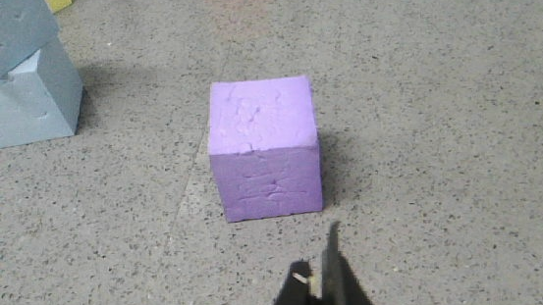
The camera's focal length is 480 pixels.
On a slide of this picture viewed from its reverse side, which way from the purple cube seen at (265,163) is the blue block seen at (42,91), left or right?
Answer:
Right
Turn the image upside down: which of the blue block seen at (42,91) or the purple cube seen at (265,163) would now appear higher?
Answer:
The purple cube
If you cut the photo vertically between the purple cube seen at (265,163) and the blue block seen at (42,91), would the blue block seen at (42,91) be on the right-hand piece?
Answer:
No
